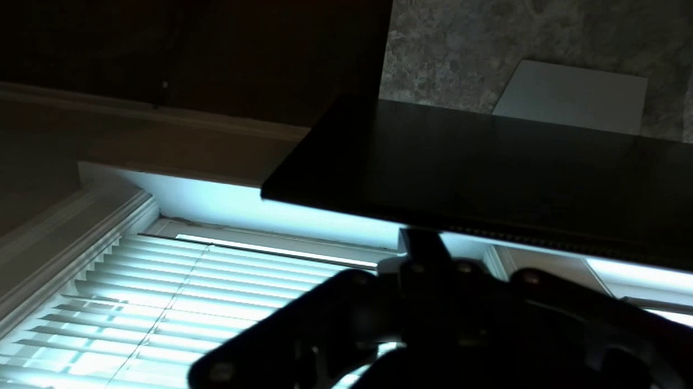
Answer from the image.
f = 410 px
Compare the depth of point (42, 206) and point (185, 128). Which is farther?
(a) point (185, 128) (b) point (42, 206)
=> a
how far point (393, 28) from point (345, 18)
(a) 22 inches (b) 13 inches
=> a
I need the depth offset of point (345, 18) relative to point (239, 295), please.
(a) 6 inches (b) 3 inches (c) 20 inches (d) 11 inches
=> c
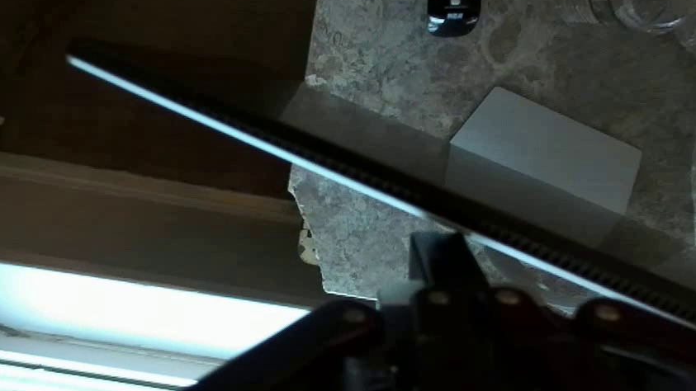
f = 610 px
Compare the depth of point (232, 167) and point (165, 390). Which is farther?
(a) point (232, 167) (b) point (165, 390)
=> a
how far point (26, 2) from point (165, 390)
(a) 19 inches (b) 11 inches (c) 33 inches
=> c
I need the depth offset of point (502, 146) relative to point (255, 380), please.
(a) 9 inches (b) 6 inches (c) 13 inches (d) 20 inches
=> d
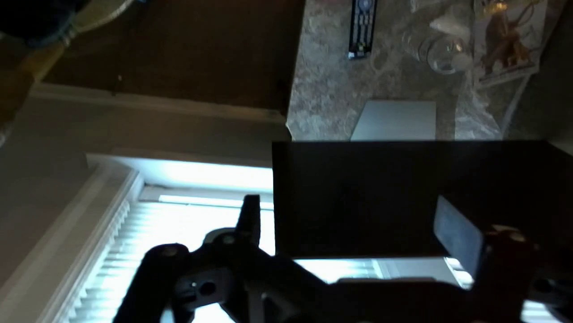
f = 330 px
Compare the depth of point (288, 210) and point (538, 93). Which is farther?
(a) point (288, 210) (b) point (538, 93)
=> b
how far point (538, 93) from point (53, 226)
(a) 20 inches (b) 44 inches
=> b
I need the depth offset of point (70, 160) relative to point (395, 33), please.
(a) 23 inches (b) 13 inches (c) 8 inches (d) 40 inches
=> c
